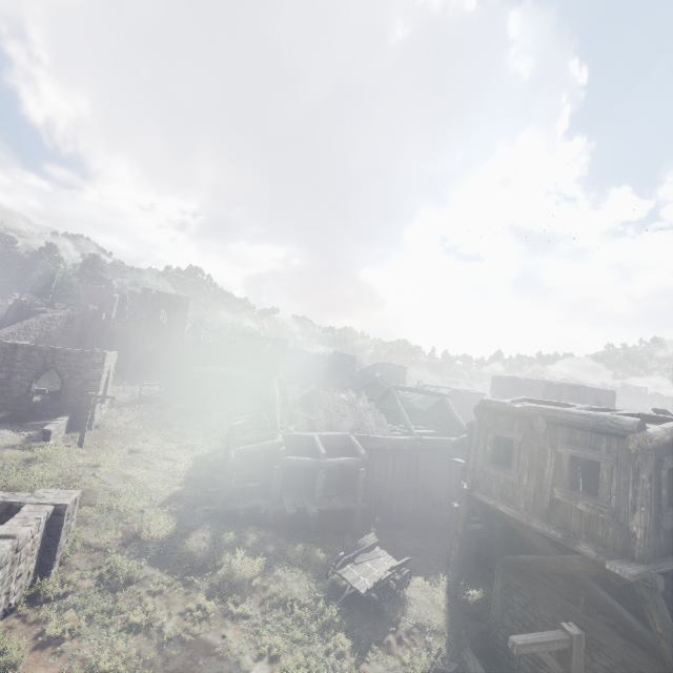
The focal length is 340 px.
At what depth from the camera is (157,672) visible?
8.70 m

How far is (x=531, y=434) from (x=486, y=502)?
265 cm

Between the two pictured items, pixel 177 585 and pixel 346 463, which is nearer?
pixel 177 585

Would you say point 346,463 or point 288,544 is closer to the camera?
point 288,544

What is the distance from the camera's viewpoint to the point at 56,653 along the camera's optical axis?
859 centimetres

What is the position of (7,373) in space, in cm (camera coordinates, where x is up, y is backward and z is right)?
(-251, -2259, -2206)

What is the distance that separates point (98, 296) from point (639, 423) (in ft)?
256

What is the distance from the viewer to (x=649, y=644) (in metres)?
8.06

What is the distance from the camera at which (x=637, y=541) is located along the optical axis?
7.24 m

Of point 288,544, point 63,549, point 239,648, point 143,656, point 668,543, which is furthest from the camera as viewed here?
point 288,544

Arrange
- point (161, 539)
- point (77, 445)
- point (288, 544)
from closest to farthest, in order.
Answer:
point (161, 539), point (288, 544), point (77, 445)

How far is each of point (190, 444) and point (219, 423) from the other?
628cm

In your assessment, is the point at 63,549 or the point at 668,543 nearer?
the point at 668,543

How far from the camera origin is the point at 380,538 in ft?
59.9

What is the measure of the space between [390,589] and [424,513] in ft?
28.0

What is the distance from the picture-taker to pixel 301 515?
1838 cm

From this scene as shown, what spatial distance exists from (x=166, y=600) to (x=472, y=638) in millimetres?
10811

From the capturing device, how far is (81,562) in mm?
11812

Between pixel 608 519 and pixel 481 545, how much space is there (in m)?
12.8

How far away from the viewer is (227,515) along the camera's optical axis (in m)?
16.4

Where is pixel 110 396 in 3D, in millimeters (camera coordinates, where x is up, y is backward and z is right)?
(-3866, -21516, -14422)

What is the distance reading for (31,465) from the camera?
1612 centimetres

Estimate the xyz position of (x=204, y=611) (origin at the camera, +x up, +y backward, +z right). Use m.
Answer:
(-8.92, -10.91, -4.28)
